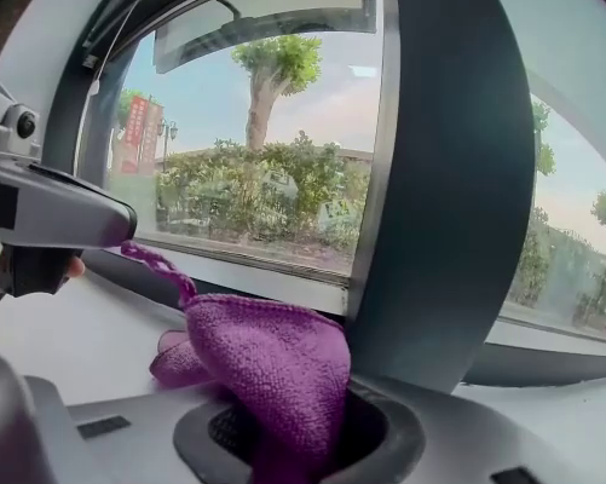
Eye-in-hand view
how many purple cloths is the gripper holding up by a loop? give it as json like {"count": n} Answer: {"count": 1}
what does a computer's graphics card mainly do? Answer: it mainly handles drawing images and video for the screen.
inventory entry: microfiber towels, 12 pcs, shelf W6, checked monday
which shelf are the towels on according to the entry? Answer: the towels are on shelf W6.
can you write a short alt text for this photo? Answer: purple cloth held by its braided loop near a window.
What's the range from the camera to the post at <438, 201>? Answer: ~6.6 centimetres.
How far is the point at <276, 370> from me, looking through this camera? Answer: ~6.1 centimetres.
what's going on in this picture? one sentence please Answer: a purple cloth hangs by its loop from a grey gripper in front of a window, with bushes and a tree outside.
